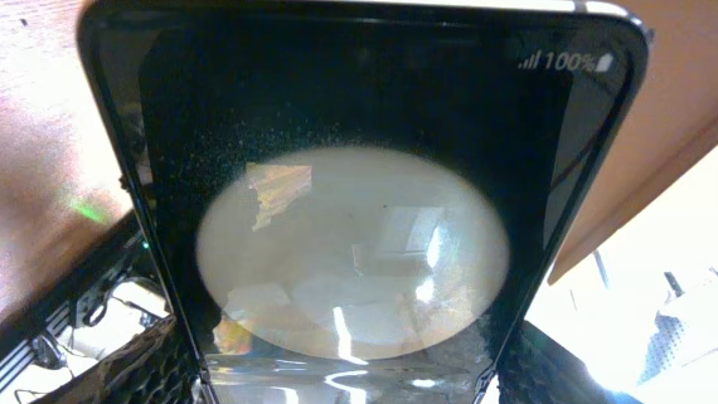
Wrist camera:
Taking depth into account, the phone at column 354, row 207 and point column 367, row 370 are 5.0 cm apart.
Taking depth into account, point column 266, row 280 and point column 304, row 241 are 1.3 cm apart.
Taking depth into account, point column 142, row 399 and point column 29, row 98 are 27.4 cm apart.
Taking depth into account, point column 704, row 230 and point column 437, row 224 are 291.6 cm apart.
